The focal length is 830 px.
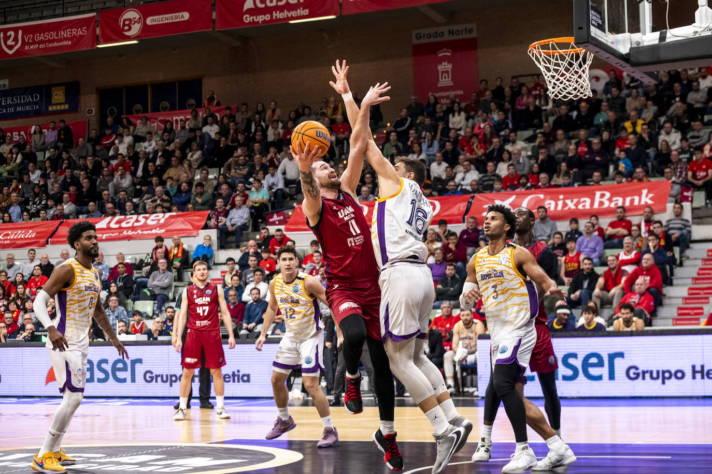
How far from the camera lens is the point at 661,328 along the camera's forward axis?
1305 cm

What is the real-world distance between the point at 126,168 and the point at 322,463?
20.2 metres

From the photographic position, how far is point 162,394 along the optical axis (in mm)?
16469

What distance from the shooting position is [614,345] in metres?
13.2

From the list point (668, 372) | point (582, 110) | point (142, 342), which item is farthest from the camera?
point (582, 110)

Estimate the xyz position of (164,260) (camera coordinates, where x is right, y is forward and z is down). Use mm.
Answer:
(-4685, 20281, 575)

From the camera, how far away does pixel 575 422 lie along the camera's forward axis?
33.9 feet

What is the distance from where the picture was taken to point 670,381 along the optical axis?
1294 cm

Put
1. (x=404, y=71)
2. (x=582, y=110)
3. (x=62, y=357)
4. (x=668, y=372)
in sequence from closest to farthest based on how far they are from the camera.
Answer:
(x=62, y=357) → (x=668, y=372) → (x=582, y=110) → (x=404, y=71)

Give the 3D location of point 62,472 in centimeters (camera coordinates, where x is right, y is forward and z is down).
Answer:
(-258, 731, 207)

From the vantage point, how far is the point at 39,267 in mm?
21172

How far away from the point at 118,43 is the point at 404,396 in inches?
644

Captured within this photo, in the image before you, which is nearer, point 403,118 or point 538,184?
point 538,184

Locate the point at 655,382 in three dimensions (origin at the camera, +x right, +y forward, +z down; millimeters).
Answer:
(4689, 13023, 2278)

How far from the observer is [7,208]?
26.1 metres

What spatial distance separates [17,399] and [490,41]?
1662 centimetres

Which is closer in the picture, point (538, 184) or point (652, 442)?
point (652, 442)

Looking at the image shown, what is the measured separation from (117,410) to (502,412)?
6600 mm

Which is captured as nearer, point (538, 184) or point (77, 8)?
point (538, 184)

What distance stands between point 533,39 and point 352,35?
5.99m

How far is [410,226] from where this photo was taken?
662 centimetres

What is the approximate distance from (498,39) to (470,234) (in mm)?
9799

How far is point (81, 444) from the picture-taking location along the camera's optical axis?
9492 millimetres
